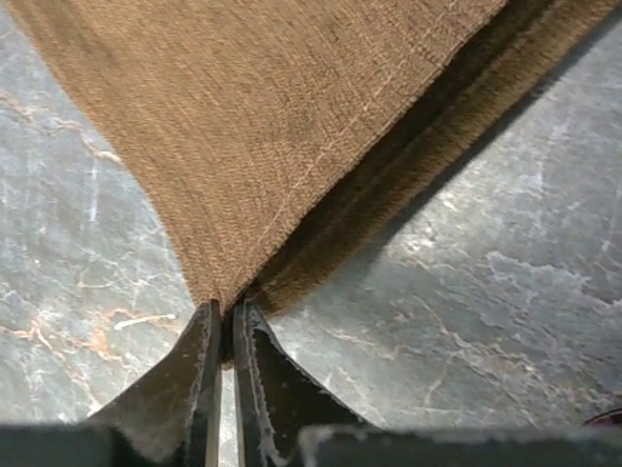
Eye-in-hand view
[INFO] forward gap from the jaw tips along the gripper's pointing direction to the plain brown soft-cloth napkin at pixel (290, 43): 2.4 inches
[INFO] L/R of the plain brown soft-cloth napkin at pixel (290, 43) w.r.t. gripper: Right
